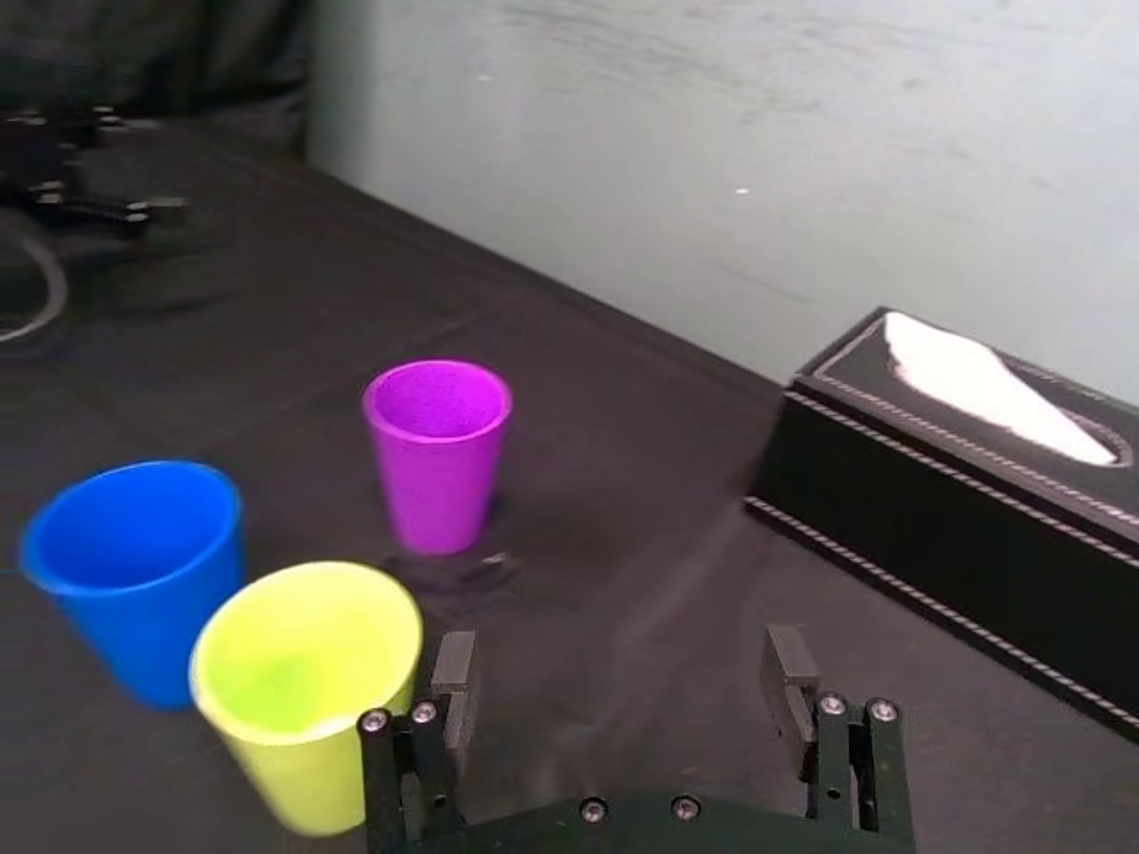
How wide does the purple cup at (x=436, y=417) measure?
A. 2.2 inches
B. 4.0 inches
A. 2.2 inches
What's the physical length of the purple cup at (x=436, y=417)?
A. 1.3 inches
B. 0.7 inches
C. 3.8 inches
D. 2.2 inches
C. 3.8 inches
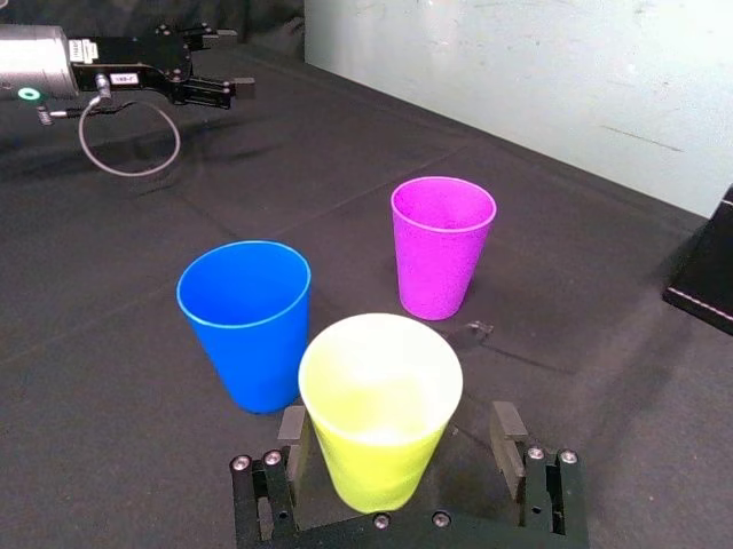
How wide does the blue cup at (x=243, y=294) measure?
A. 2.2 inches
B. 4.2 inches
A. 2.2 inches
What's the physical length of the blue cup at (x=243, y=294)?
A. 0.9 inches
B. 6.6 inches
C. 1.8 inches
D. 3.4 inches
D. 3.4 inches
